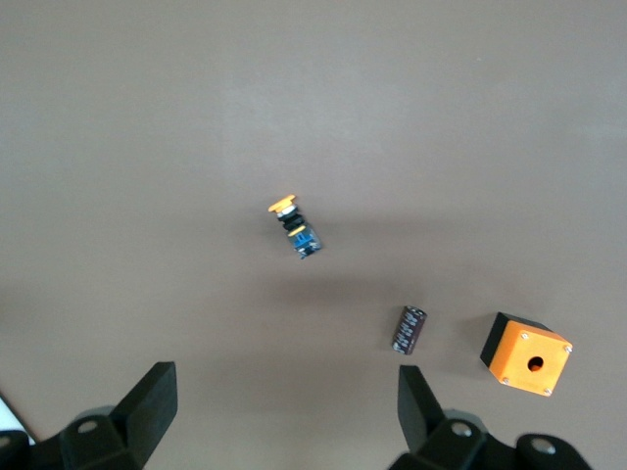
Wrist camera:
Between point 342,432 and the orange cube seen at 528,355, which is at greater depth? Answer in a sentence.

Measured from the camera, the farther of point 342,432 and the orange cube seen at 528,355 is point 342,432.

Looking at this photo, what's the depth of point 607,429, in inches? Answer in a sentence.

Point 607,429 appears at a camera distance of 22.4 in.

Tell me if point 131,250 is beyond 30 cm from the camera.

Yep

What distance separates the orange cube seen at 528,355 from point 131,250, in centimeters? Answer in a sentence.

The segment joining the orange cube seen at 528,355 and point 131,250 has a length of 54.8 cm.

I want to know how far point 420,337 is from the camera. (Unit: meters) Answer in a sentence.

Point 420,337 lies at roughly 0.544 m from the camera.

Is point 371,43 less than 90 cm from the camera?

Yep

